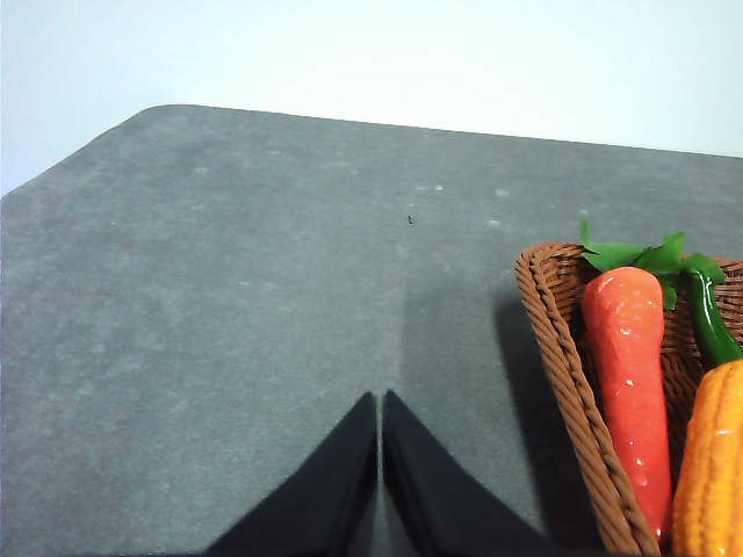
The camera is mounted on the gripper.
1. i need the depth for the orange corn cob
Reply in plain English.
Roughly 190 mm from the viewpoint.
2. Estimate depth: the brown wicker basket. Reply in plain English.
It's about 315 mm away.
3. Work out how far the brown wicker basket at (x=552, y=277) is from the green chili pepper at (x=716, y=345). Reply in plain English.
approx 93 mm
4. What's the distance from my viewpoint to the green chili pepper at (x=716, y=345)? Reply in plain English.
Roughly 289 mm.
